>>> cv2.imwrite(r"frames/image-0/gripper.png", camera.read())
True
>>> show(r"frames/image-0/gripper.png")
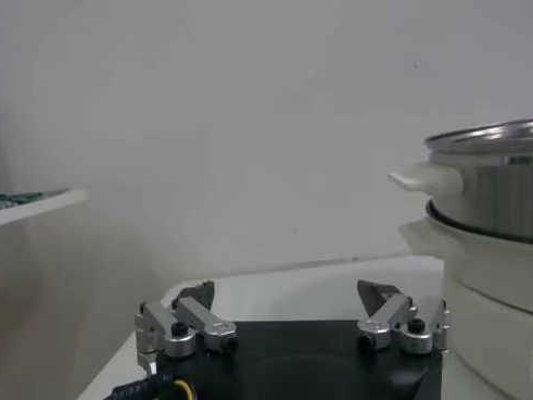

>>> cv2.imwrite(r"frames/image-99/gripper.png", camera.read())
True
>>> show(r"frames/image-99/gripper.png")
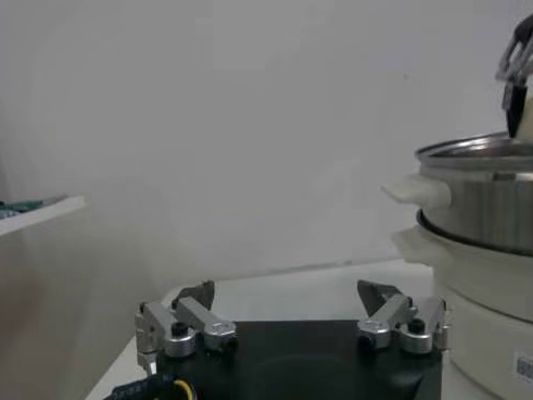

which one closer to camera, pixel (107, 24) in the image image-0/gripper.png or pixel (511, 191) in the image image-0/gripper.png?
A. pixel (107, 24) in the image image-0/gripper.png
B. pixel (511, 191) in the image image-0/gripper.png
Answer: B
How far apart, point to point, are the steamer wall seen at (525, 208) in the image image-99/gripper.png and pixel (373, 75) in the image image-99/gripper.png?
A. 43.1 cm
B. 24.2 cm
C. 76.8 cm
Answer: A
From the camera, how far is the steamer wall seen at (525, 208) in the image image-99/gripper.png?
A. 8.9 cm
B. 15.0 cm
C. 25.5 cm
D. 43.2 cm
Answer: C
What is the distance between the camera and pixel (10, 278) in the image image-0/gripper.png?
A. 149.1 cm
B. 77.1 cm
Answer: B
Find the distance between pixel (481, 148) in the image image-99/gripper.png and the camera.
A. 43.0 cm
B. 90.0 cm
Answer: A
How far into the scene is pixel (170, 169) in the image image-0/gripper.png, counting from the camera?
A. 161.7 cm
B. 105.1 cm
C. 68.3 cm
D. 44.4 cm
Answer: C
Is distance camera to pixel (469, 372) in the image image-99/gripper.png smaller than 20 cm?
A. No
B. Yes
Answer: A
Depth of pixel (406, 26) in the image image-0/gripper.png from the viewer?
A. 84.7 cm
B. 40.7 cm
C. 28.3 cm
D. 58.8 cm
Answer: D
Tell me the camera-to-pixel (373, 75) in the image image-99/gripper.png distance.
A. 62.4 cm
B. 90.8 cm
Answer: A
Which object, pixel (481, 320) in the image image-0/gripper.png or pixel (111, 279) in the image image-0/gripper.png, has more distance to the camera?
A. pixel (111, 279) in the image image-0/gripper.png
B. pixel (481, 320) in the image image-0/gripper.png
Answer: A
